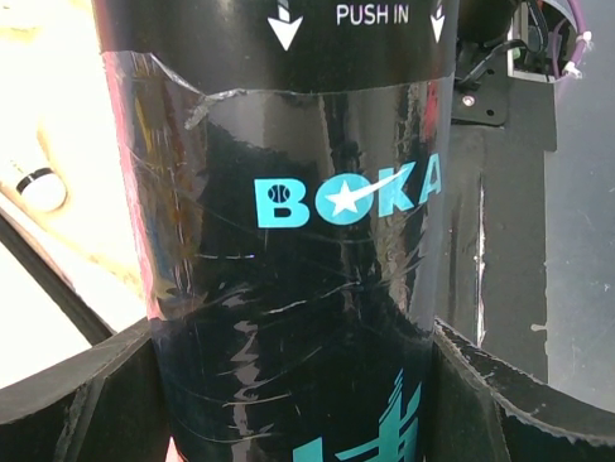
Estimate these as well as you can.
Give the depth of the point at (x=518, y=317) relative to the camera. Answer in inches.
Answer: 13.5 inches.
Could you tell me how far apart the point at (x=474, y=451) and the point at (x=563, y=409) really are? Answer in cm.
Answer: 1.7 centimetres.
